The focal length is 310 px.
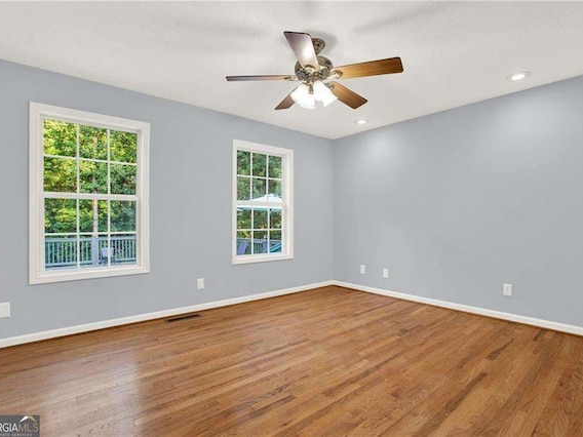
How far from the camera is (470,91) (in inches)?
134

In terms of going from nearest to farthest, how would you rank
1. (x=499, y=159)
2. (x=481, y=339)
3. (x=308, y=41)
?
1. (x=308, y=41)
2. (x=481, y=339)
3. (x=499, y=159)

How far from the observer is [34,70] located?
118 inches

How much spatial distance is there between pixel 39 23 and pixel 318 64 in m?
2.06

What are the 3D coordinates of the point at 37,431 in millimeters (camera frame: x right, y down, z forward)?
(-1371, 1152, 1720)

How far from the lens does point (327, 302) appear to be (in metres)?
4.32

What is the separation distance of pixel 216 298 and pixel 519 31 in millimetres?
4110

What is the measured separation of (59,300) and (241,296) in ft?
6.66

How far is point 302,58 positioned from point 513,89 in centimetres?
264

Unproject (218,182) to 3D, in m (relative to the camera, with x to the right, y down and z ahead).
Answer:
(-0.97, -0.49, 4.16)

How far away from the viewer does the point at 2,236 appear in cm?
286

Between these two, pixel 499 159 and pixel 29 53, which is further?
pixel 499 159

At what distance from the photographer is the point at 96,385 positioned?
85.8 inches

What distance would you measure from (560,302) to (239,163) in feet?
13.7

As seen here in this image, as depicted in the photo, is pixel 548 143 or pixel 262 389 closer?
pixel 262 389

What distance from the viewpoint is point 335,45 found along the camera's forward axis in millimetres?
2516

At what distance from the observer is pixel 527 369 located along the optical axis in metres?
2.30

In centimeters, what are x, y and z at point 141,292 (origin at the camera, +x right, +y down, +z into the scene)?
(-170, 84, 356)

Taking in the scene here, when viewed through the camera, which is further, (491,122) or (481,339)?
(491,122)

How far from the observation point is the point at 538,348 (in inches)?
106

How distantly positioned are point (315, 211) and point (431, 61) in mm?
2972

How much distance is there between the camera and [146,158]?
11.8 ft

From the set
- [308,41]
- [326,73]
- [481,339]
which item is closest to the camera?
[308,41]
